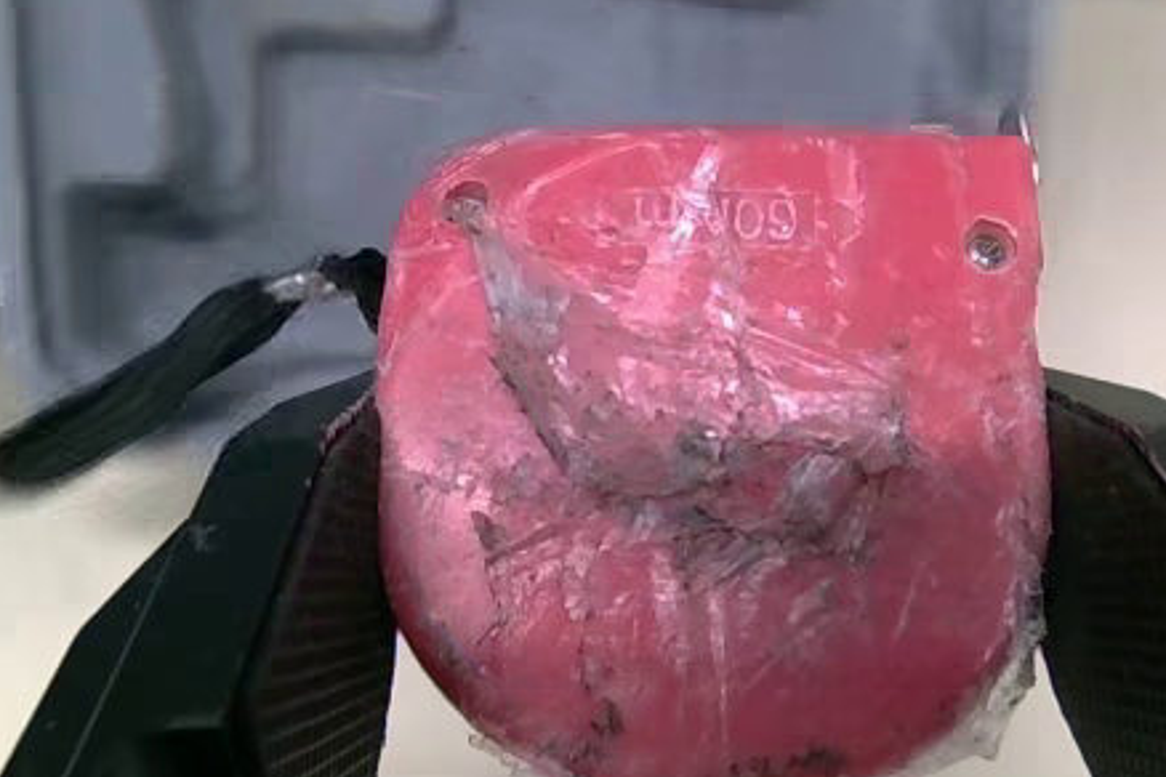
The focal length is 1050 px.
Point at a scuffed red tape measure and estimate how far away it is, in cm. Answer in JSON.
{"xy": [714, 490], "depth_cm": 7.9}
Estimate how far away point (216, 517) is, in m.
0.072
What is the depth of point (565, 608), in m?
0.080
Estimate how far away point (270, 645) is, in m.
0.063
